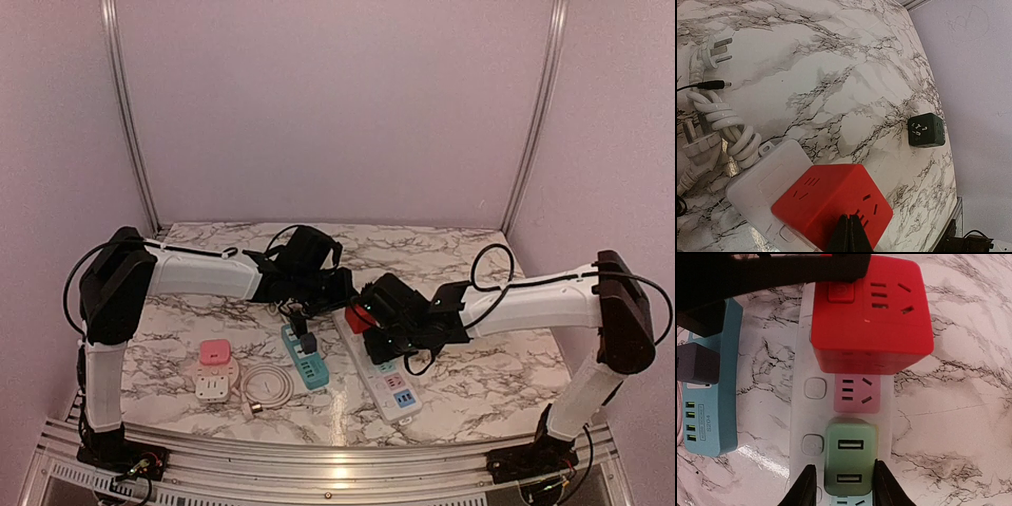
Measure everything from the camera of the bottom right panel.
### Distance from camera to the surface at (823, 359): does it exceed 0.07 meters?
Yes.

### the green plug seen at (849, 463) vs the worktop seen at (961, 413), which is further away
The worktop is further.

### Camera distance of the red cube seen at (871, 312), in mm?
The camera is 81 millimeters from the red cube seen at (871, 312).

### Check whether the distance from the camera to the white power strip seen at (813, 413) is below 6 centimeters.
No.

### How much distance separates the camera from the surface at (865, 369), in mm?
117 millimeters from the camera.

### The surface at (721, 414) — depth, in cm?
The camera is 13.3 centimeters from the surface at (721, 414).

